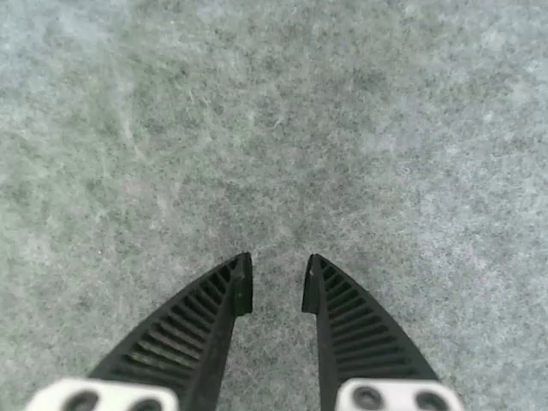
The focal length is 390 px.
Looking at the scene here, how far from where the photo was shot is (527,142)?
0.477ft

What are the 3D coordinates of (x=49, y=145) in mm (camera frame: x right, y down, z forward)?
(-74, -19, 132)

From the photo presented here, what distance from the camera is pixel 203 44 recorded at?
13.8 centimetres

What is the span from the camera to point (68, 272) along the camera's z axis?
0.129 metres

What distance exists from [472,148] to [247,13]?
0.095 m

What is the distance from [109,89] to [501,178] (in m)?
0.144

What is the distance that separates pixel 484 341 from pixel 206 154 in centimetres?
11.8

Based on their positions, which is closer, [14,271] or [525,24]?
[14,271]

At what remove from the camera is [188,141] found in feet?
0.444

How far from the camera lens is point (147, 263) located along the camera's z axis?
0.132 meters

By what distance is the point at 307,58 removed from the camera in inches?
5.55

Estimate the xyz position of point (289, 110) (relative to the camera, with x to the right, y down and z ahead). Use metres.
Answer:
(0.007, -0.032, 0.139)

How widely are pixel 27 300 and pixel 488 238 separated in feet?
0.525

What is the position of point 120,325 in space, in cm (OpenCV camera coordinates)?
(-5.0, 4.1, 13.0)

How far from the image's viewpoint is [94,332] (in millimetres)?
128

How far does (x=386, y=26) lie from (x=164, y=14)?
0.080m

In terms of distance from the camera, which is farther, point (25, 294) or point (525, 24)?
point (525, 24)

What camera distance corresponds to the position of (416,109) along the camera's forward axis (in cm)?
14.3

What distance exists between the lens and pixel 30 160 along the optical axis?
131 millimetres
